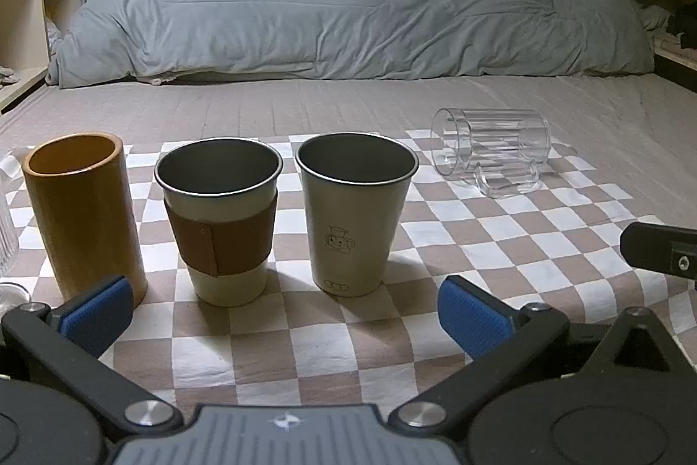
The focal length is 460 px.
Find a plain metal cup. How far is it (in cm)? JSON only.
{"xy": [354, 207], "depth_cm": 29.1}
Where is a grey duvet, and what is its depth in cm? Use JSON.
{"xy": [347, 10], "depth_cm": 115.2}
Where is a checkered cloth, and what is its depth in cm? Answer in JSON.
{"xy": [440, 246], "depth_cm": 38.8}
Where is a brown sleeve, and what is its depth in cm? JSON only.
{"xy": [223, 245], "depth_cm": 29.2}
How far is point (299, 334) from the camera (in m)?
0.304
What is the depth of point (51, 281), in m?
0.344
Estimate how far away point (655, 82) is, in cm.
116.8
